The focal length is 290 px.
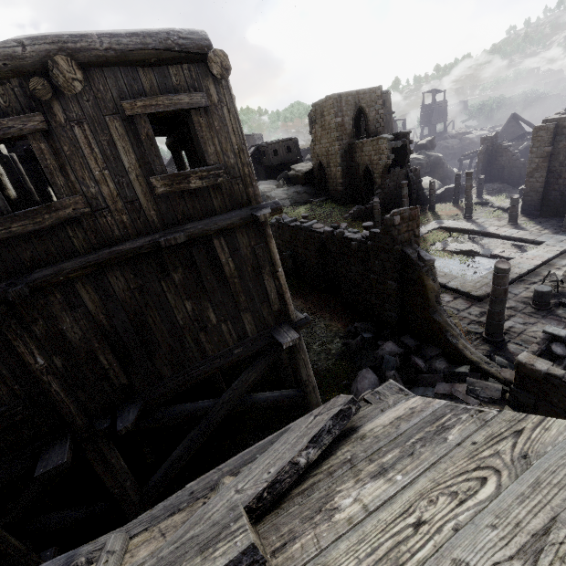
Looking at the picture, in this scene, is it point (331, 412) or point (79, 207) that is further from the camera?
point (79, 207)

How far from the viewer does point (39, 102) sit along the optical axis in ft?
13.5

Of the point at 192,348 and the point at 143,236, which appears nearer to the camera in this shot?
the point at 143,236

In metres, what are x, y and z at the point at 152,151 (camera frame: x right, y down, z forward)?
(-2.15, -2.18, 4.83)

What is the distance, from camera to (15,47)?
383 centimetres

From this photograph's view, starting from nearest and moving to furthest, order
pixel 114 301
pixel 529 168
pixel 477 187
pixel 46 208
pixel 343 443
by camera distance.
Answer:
pixel 343 443
pixel 46 208
pixel 114 301
pixel 529 168
pixel 477 187

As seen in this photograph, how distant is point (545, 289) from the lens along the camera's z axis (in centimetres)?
1269

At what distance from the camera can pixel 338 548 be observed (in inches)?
56.1

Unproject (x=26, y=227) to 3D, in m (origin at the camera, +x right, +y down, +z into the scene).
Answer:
(-3.78, -0.81, 4.31)

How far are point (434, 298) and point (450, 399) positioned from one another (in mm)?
3469

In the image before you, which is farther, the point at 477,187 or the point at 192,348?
the point at 477,187

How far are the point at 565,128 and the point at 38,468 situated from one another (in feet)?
102

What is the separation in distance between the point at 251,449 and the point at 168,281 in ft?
11.9

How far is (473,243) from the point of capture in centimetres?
2136

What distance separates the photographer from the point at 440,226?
24456 millimetres

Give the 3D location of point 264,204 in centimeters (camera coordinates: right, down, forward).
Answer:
(-38, -158, 592)

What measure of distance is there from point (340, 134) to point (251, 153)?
59.2 feet

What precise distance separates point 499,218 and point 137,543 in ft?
97.7

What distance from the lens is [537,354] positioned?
7.71 meters

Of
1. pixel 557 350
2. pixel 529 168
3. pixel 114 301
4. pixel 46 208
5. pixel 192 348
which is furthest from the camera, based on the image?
pixel 529 168

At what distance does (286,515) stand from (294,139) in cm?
5097

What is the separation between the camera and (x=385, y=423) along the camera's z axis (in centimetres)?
249

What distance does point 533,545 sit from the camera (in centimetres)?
101
